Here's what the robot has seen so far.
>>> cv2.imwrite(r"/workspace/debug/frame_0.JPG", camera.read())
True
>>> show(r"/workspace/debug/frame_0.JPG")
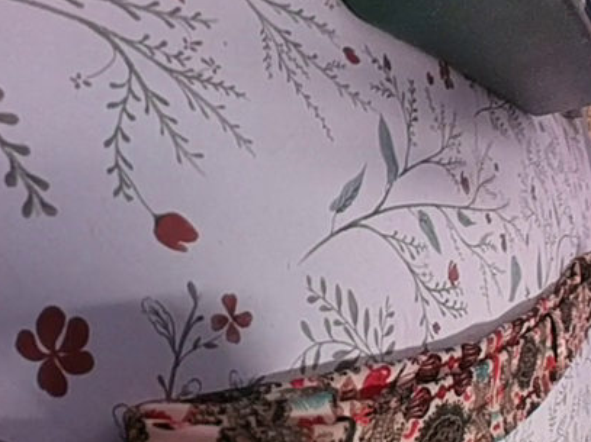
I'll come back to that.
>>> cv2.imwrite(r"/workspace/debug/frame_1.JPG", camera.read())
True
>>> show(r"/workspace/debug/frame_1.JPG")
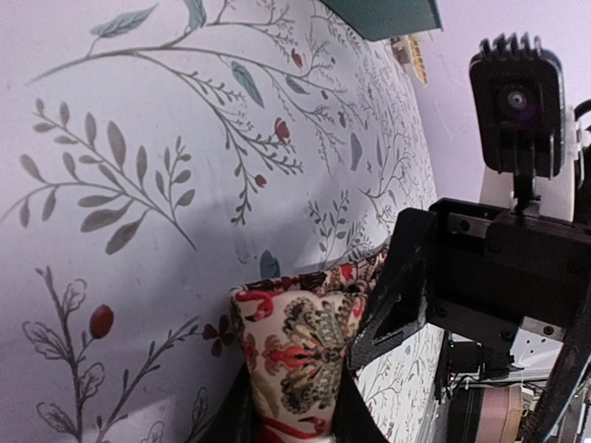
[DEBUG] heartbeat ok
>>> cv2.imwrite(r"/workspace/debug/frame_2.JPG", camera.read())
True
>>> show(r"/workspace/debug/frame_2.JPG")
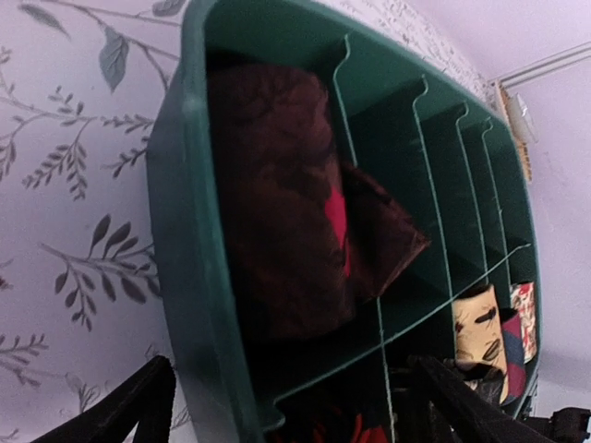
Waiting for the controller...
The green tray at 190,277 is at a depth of 3 inches.
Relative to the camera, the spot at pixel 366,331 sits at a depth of 4 inches.
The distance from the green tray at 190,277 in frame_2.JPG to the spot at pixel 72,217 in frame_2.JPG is 3 inches.
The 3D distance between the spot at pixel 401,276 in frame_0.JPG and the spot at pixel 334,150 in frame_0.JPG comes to 2 inches.
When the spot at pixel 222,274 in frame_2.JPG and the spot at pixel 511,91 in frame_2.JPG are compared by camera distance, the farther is the spot at pixel 511,91 in frame_2.JPG.
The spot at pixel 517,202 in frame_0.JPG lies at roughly 12 inches from the camera.
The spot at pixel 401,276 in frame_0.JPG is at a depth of 7 inches.
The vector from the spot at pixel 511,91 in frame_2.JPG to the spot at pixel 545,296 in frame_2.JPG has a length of 20 inches.
